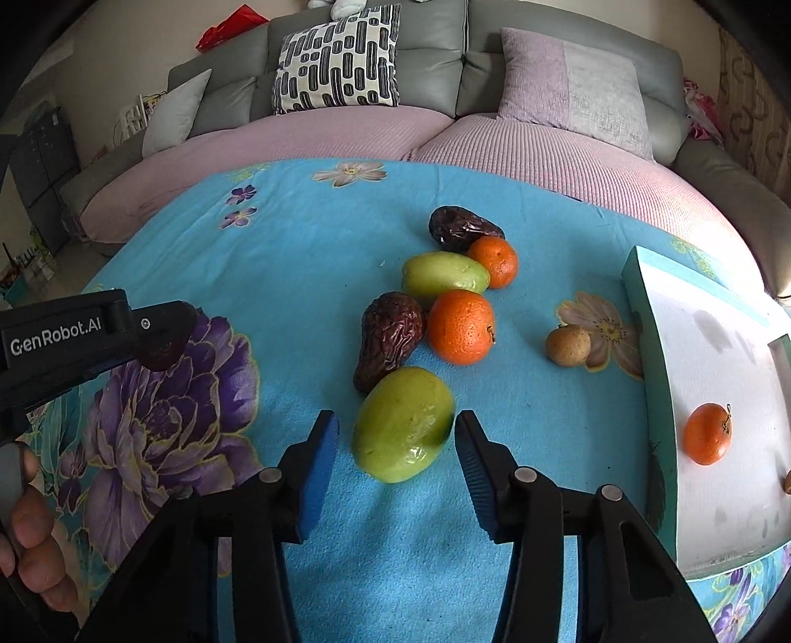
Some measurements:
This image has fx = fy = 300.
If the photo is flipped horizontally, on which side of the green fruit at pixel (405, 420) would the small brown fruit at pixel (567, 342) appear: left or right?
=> left
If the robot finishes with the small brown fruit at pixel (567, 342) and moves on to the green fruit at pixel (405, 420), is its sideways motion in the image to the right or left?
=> left
